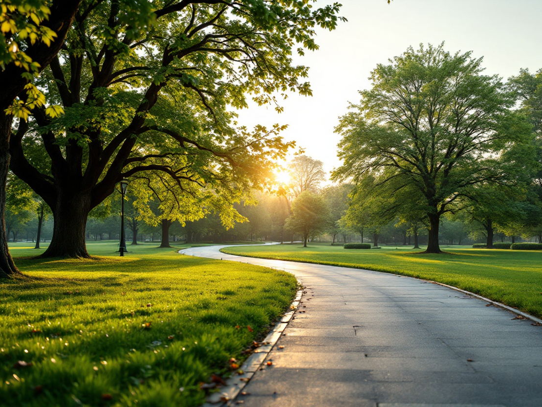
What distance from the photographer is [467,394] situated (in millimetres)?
2949

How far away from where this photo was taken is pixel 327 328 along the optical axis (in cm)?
529

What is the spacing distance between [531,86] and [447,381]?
175 feet

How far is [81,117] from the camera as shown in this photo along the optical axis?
1121cm

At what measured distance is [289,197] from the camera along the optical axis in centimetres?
7118

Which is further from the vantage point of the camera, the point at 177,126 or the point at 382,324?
the point at 177,126

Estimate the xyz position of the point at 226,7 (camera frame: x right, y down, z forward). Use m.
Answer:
(-1.76, -7.77, 12.69)

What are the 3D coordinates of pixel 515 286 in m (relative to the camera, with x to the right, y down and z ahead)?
(7.13, 2.41, 9.14)

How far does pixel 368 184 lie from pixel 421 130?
22.8 ft

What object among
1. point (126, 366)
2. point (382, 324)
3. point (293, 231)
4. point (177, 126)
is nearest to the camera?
point (126, 366)

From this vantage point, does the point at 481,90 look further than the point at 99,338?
Yes

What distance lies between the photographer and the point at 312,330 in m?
5.22

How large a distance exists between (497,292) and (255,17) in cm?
896

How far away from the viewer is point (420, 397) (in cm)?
289

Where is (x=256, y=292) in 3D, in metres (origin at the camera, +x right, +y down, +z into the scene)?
(-0.35, 2.21, 7.91)

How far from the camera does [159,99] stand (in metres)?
18.0

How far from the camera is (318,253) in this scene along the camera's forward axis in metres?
31.3

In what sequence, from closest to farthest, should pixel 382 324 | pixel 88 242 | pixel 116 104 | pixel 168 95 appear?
pixel 382 324 → pixel 116 104 → pixel 168 95 → pixel 88 242

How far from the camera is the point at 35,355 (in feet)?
11.1

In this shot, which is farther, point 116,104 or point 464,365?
point 116,104

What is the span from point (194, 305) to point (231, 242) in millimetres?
68185

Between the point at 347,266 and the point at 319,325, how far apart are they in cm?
1225

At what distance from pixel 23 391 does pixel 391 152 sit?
1193 inches
